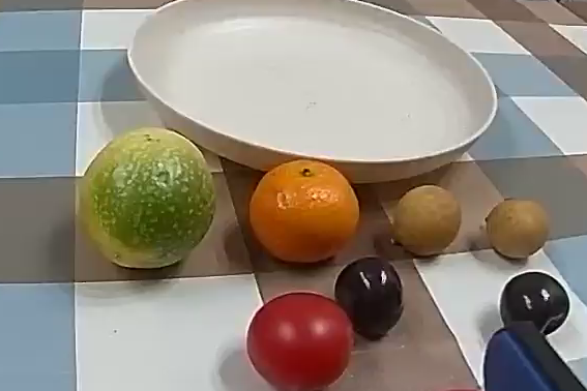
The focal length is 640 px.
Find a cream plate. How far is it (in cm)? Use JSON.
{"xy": [266, 74], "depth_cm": 41.2}
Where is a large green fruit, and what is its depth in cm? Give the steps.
Position in the image: (145, 191)
Endpoints: (99, 247), (198, 149)
Size in pixels = sqrt((198 - 99)^2 + (247 - 149)^2) = 139 px
True size: about 5.4 cm
Depth = focal length * true size / size in pixels = 640 * 5.4 / 139 = 24.9 cm
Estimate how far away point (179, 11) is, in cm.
43.2
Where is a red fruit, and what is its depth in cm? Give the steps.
Position in the image: (300, 336)
Endpoints: (246, 342), (352, 342)
Size in pixels = 352 - 246 = 106 px
True size: about 3.6 cm
Depth = focal length * true size / size in pixels = 640 * 3.6 / 106 = 21.7 cm
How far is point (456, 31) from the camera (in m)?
0.53
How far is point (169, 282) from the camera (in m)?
0.26
